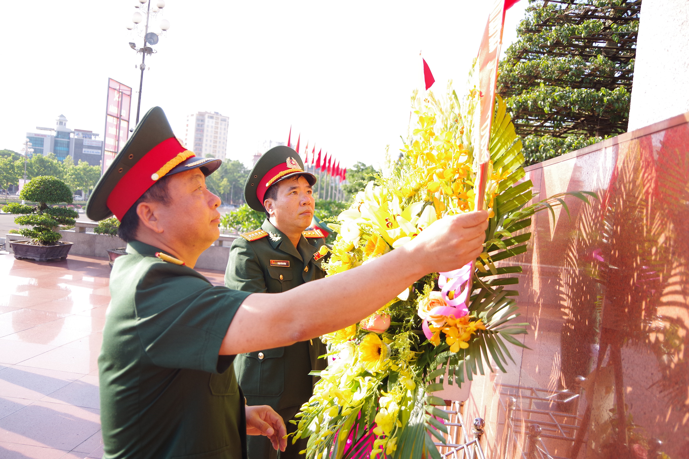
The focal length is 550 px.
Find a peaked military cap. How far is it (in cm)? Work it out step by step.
Pixel: (142, 166)
Edge pixels: (86, 213), (177, 140)
Span in pixels = √((177 − 86)² + (213 − 140)²) = 117 px
Real span ≈ 26.7 cm
Distance from the camera = focal length × real span ÷ span in pixels = 550 × 26.7 ÷ 117 = 125.5 cm
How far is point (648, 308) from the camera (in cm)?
91.0
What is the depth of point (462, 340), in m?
1.089
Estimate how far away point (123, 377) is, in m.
1.131
